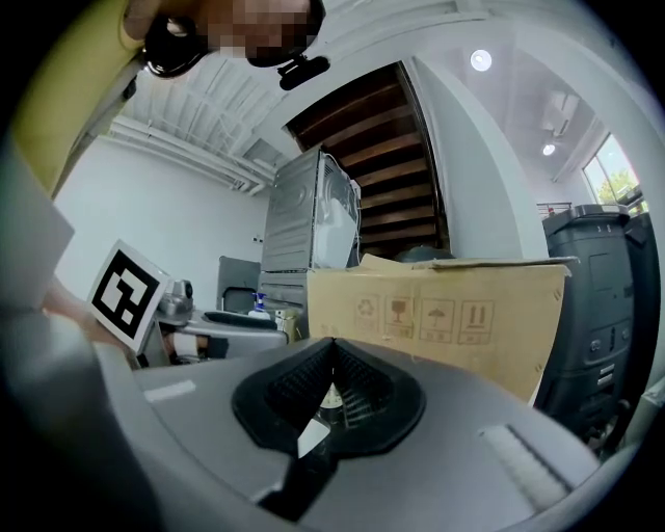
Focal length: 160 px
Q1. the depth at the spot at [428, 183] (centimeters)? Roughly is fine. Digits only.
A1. 144

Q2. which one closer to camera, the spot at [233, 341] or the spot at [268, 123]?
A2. spot at [233, 341]

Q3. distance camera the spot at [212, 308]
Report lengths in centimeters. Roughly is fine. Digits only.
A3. 179

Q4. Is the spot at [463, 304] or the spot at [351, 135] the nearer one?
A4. spot at [463, 304]

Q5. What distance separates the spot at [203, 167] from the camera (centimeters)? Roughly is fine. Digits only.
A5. 164

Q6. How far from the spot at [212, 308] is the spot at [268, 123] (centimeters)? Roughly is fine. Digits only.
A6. 233

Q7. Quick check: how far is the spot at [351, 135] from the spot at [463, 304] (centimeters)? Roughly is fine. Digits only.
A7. 171

